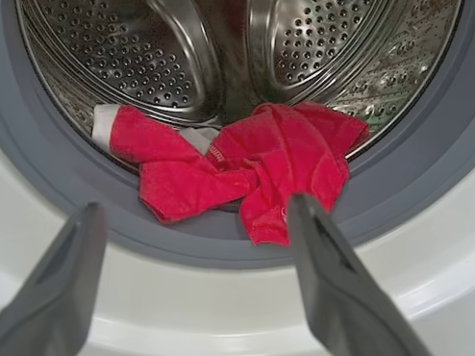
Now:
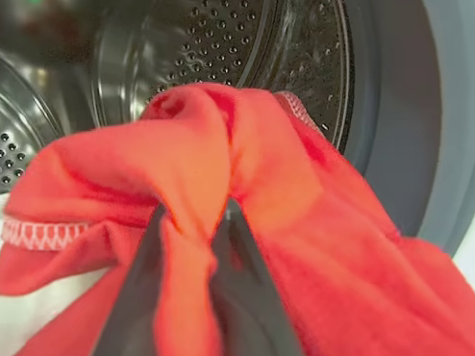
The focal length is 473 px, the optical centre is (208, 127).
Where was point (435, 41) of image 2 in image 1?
out of view
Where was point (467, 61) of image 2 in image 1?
out of view
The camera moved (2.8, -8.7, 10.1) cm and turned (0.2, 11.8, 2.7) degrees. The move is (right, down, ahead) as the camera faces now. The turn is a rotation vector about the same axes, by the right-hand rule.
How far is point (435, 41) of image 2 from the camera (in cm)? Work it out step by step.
Match in image 1: out of view, so can't triangulate
Estimated depth ≈ 12.8 cm
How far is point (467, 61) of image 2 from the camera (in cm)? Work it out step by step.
Match in image 1: out of view, so can't triangulate
Estimated depth ≈ 13.2 cm
